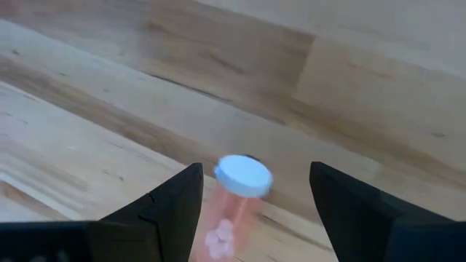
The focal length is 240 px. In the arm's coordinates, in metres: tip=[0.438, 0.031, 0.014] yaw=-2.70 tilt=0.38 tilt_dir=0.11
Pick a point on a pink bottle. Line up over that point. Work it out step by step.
Pink bottle: pixel (243, 175)
Where the gripper would land: (269, 159)
Gap right in the image ≈ -0.011 m
Gap up in the image ≈ -0.008 m
Image right, in the arm's axes = (cos(yaw), sin(yaw)) = (cos(-2.70), sin(-2.70)) = (-0.904, -0.427)
Image up, in the arm's axes = (-sin(yaw), cos(yaw)) = (0.427, -0.904)
Move = gap right * image right + gap up * image up = -0.011 * (-0.904, -0.427) + (-0.008) * (0.427, -0.904) = (0.007, 0.012) m
New position = tip + move = (0.438, 0.031) + (0.007, 0.012) = (0.445, 0.043) m
Length of the move = sqrt(0.007^2 + 0.012^2) = 0.014 m
Lined up before moving (within 0.02 m)? 0.014 < 0.02, so yes
